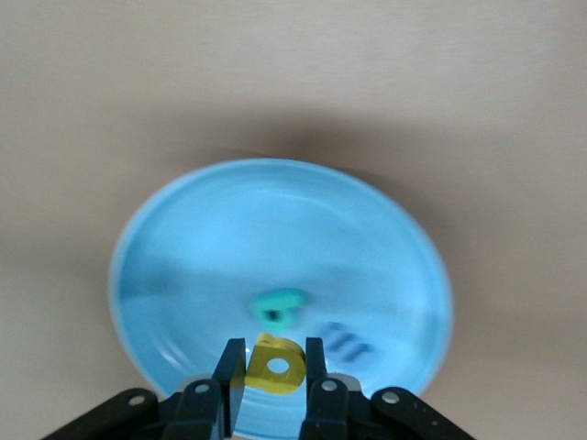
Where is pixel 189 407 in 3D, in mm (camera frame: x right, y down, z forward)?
(-32, 54, 104)

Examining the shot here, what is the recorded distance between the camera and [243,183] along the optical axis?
0.659 feet

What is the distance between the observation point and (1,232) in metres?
0.236

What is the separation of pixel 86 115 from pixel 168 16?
0.074 metres

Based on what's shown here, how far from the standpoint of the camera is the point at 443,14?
0.558ft

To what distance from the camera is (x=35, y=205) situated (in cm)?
22.7

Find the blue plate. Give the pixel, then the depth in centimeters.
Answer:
(183, 238), 21.7 centimeters

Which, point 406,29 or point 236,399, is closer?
point 236,399

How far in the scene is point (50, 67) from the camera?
0.641ft

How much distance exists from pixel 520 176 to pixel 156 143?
20.5 centimetres

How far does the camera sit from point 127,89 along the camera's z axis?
19.6 centimetres

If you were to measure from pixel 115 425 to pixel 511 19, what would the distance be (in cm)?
22.8

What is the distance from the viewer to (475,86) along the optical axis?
7.08 inches

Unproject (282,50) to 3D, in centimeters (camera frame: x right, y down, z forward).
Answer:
(-0.7, -8.9, 18.2)

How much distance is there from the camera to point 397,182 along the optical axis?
0.659 feet

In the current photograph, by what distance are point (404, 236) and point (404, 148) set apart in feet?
0.158

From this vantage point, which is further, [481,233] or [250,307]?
[250,307]

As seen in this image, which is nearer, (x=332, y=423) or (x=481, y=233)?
(x=332, y=423)
